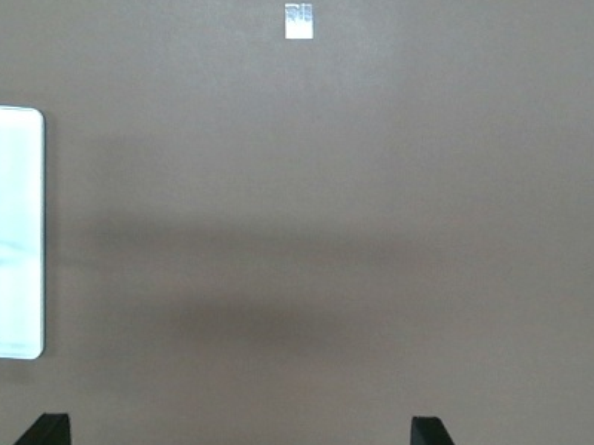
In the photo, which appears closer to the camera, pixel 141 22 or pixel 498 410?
pixel 141 22

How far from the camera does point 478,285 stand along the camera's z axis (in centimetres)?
56.9

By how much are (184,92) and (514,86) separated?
30.4cm

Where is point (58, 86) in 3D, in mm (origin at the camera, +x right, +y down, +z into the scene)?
(-217, -124, 512)

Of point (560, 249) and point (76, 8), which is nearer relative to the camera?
point (76, 8)

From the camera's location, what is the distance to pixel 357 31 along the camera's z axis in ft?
1.701

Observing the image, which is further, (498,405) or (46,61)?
(498,405)

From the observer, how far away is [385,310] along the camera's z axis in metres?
0.569

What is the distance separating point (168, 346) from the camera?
56.3 cm

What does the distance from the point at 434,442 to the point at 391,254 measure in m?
0.429

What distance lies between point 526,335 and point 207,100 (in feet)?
1.275

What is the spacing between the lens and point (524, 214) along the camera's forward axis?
22.00 inches

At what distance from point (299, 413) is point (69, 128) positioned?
35.6 centimetres

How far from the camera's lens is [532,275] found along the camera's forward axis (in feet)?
1.872

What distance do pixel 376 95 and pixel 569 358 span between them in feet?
1.082

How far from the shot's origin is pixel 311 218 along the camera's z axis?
54.8cm

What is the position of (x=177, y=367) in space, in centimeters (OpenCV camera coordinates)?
(-11.8, 14.3, 56.8)

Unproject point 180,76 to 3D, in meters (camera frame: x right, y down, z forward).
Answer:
(-0.106, -0.133, 0.517)

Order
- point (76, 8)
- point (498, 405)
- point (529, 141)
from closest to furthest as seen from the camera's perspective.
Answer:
point (76, 8)
point (529, 141)
point (498, 405)

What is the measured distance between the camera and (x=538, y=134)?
21.47 inches

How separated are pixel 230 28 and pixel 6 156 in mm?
236

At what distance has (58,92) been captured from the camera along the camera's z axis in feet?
1.684

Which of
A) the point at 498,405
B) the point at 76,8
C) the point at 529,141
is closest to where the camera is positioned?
the point at 76,8
